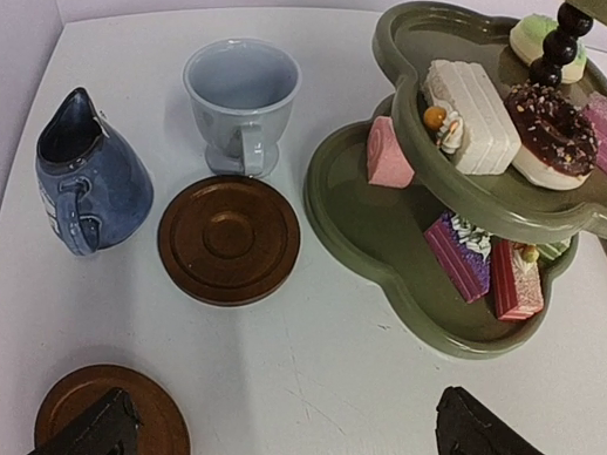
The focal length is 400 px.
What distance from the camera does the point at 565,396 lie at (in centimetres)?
27.6

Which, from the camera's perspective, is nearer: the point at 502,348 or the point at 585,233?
the point at 502,348

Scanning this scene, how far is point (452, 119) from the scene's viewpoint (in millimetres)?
188

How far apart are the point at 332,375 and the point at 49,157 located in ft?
0.821

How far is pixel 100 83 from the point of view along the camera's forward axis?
14.85 inches

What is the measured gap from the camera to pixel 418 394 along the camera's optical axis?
269mm

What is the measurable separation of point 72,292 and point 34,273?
41 millimetres

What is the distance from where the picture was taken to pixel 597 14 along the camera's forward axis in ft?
0.323

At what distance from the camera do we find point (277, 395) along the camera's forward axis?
0.257 m

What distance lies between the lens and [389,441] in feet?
0.820

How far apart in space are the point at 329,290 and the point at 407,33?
0.203 m

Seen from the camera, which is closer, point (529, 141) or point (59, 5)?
point (529, 141)

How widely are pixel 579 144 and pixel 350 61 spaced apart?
0.316 metres

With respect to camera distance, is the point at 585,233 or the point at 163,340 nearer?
the point at 163,340

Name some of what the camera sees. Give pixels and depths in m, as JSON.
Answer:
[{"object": "pale cup", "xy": [241, 93], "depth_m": 0.318}, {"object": "dark-blue cup", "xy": [91, 177], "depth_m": 0.239}, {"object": "stand", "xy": [442, 320], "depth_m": 0.291}]

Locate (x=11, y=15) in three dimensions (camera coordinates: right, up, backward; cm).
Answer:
(-30.4, 21.7, -29.4)

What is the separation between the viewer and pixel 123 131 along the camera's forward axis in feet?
1.147

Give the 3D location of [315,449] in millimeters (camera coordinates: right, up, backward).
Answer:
(9, -150, -242)
